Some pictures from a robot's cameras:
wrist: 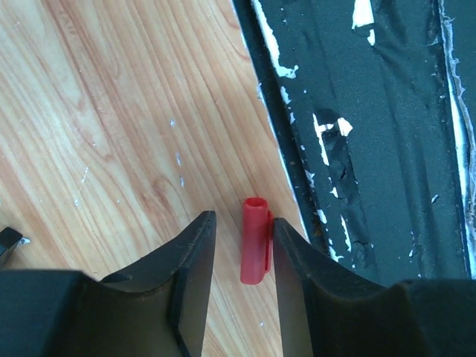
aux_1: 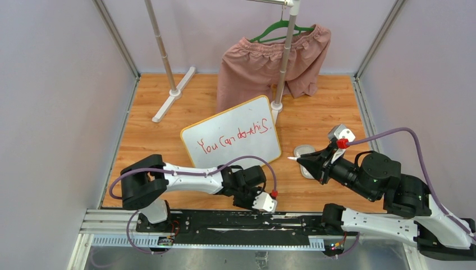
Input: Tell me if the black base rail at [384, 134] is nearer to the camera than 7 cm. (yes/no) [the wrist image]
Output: No
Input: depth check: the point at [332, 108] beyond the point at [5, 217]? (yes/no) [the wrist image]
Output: No
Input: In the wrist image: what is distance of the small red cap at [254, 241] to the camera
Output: About 14.5 cm
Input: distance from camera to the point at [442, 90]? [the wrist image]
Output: About 12.4 cm
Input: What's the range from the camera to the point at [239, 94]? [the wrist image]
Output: About 13.1 cm
